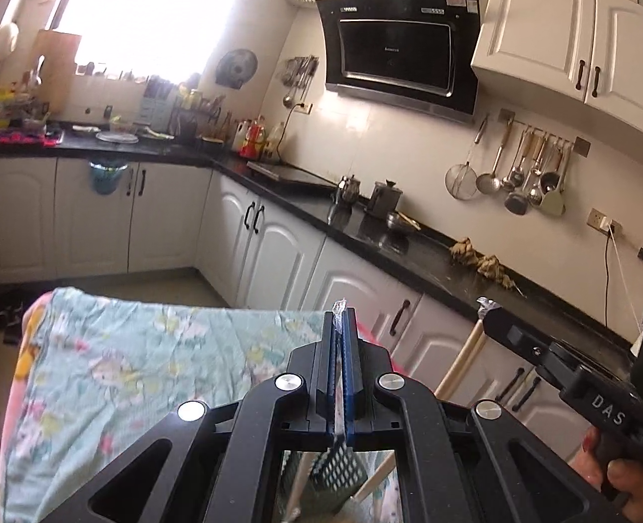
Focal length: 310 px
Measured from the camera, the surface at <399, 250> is 1001 mm away.
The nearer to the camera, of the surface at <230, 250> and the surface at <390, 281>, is the surface at <390, 281>.
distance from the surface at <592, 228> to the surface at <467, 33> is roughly 934 mm
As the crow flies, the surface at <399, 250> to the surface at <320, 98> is 1243 mm.
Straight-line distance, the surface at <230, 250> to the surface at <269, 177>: 406 mm.
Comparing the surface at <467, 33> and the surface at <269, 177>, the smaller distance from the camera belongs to the surface at <467, 33>.
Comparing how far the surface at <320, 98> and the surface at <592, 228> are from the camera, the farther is the surface at <320, 98>.
